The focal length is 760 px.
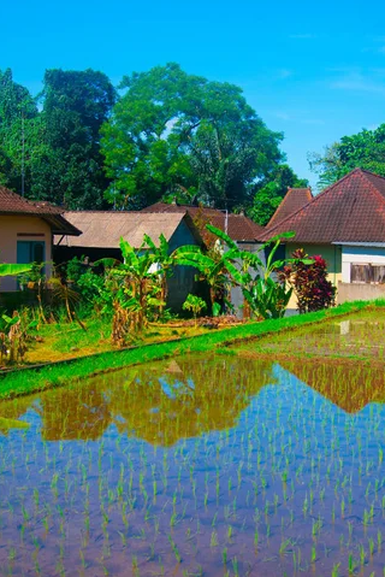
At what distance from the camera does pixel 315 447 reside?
7.70 metres

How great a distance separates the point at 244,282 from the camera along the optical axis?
751 inches

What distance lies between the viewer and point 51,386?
10237 millimetres

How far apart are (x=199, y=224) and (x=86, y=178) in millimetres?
22094

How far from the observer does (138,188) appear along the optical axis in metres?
51.3

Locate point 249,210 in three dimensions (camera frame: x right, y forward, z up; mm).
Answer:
(3772, 50249, 5163)

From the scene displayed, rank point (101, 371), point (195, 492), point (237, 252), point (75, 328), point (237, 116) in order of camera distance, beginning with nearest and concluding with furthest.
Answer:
point (195, 492)
point (101, 371)
point (75, 328)
point (237, 252)
point (237, 116)

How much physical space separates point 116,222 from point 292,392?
571 inches

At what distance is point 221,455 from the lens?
24.2 ft

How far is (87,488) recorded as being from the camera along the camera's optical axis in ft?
21.0

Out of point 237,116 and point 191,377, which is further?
point 237,116

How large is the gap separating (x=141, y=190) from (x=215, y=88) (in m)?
18.2

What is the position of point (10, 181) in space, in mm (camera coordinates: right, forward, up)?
(-10596, 44535, 6231)

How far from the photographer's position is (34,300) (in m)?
17.3

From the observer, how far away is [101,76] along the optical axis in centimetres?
5724

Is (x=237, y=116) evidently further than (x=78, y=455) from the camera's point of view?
Yes

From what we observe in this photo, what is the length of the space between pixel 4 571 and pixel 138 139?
168ft

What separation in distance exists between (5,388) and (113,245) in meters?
13.6

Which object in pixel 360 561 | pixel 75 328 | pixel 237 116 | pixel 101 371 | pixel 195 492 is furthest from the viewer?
pixel 237 116

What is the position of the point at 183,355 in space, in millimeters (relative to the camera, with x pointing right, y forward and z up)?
(-155, 13292, -1167)

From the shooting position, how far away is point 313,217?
85.9 feet

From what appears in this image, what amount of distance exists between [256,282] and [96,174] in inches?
1256

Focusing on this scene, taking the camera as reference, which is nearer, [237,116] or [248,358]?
[248,358]
